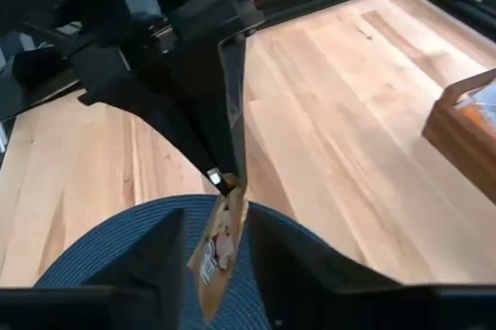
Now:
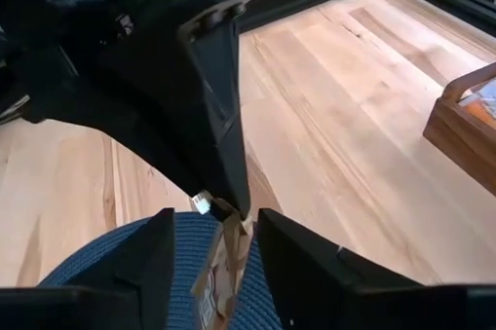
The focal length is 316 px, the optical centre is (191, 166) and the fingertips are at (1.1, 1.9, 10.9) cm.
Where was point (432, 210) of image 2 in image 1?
[424, 203]
